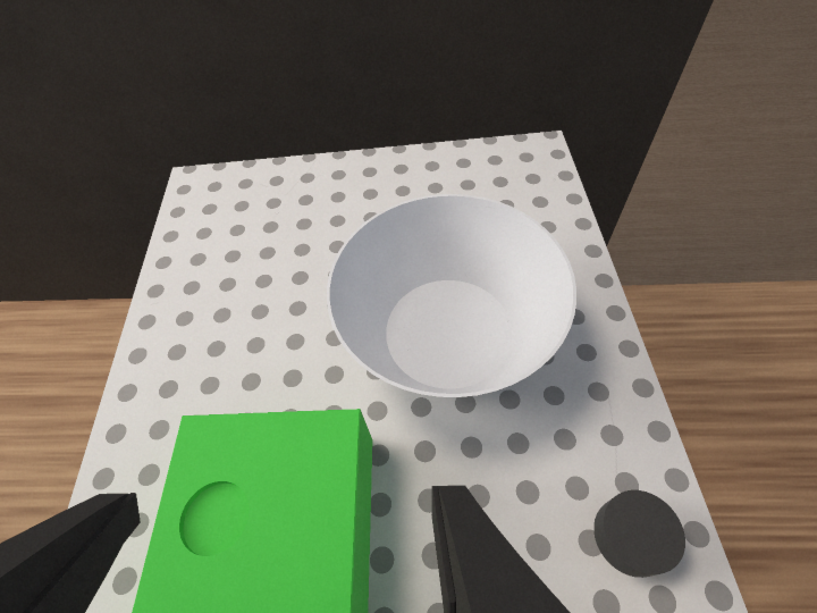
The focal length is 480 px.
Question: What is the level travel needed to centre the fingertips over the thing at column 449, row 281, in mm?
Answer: 117 mm.

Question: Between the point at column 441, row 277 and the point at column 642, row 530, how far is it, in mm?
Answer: 155 mm.

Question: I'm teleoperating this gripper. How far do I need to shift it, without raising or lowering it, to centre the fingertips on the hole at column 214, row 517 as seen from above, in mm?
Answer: 52 mm.

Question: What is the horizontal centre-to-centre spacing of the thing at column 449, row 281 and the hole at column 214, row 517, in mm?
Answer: 135 mm.

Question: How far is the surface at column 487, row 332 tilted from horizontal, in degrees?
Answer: 0 deg.

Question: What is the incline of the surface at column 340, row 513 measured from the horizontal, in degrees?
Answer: 0 deg.

